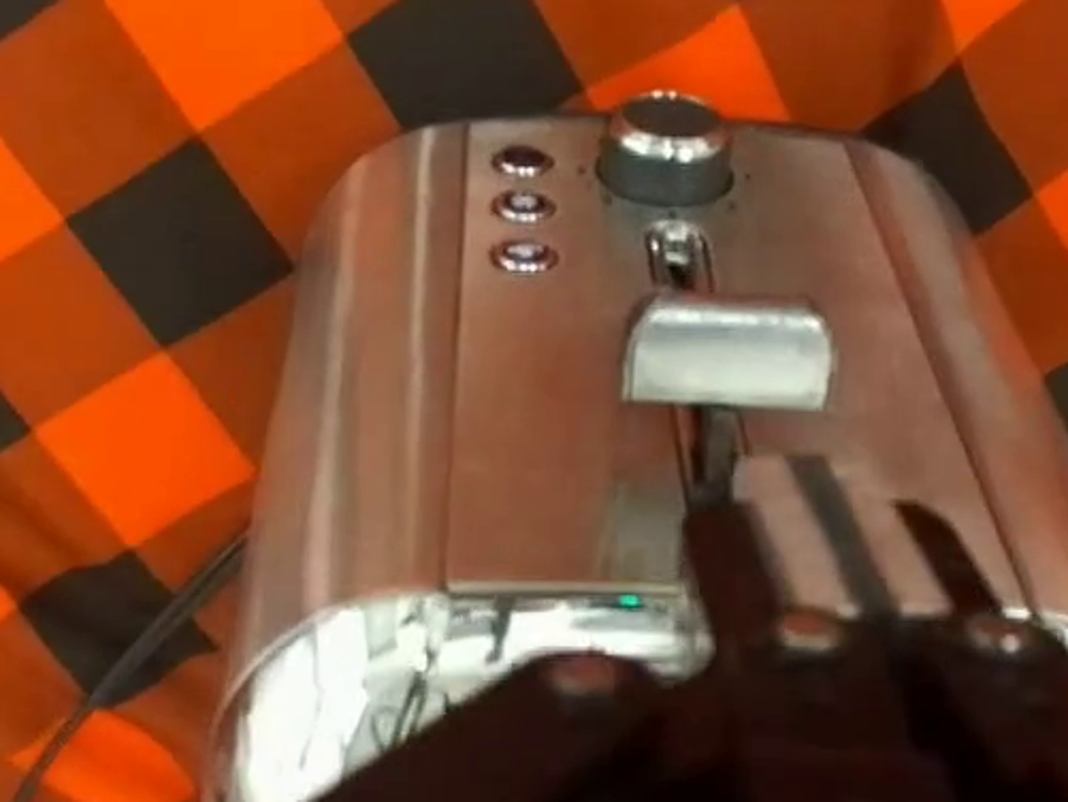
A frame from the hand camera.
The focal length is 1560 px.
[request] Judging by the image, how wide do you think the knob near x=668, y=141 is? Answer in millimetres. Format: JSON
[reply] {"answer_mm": 25}
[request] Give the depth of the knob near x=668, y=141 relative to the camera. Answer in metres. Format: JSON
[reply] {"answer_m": 0.304}
